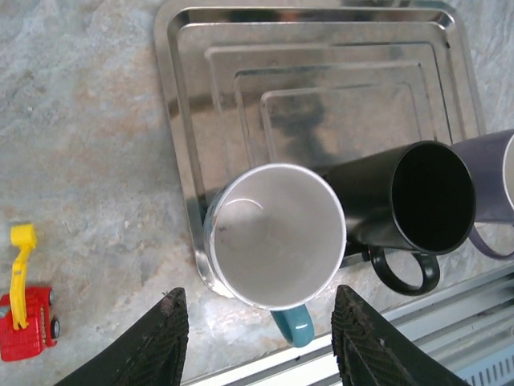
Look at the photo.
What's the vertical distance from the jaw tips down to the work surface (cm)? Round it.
around 18 centimeters

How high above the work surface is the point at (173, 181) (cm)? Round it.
around 0 centimeters

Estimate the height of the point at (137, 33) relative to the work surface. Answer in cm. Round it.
around 0 centimeters

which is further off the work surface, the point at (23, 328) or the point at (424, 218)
the point at (424, 218)

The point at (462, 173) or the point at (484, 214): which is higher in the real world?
the point at (462, 173)

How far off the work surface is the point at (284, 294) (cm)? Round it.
around 9 centimeters

